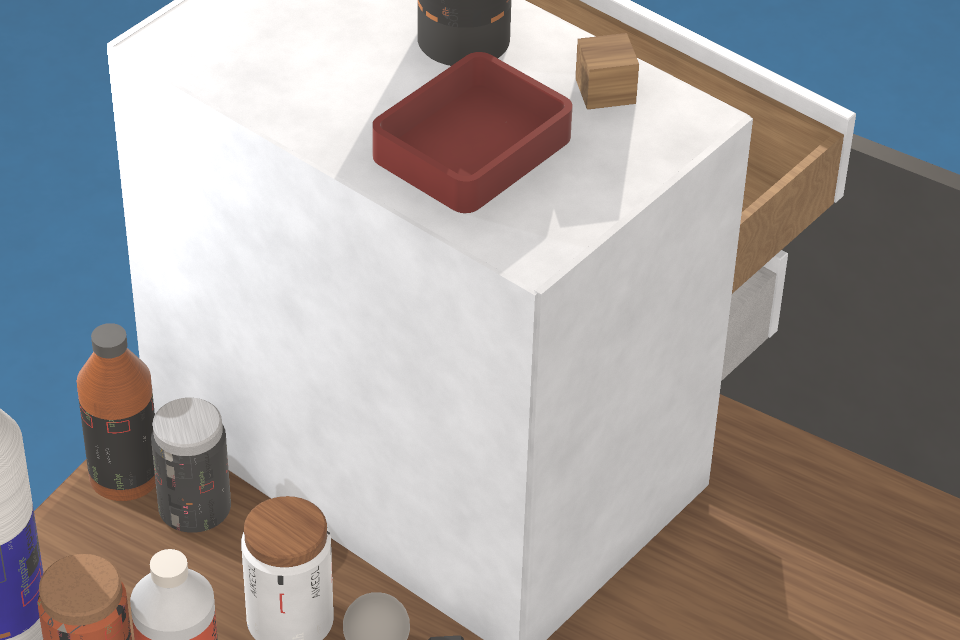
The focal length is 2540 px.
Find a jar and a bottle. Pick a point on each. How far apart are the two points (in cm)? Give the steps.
Jar: at (83, 600), depth ≈ 201.9 cm
Bottle: at (117, 417), depth ≈ 220.4 cm
Gap in the image plane ≈ 13.9 cm
Depth gap = 220.4 - 201.9 = 18.5 cm
Distance = √(gap in the image plane² + depth gap²) = √(13.9² + 18.5²) = 23.1 cm
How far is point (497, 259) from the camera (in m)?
1.884
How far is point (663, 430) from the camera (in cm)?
216.2
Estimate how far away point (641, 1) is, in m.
4.377
